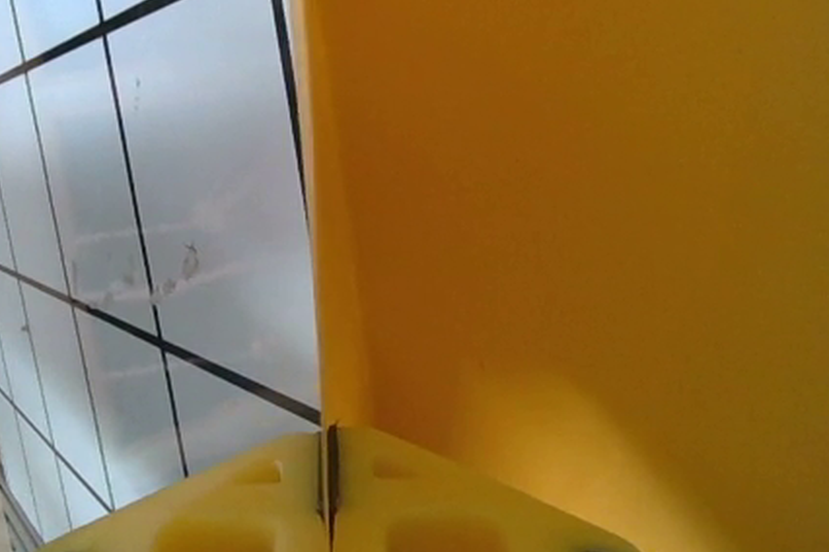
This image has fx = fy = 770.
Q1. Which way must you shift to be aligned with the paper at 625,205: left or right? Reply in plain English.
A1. Aligning the TCP with the paper at 625,205 requires a shift to the right.

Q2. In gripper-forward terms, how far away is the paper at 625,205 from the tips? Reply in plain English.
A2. The approach-axis offset between the TCP and the paper at 625,205 is 1.3 centimetres.

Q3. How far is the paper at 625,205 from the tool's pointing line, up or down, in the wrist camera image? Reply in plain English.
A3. Measured in the wrist cam image, the paper at 625,205's vertical distance from the end effector's aim line is 3.0 centimetres up.

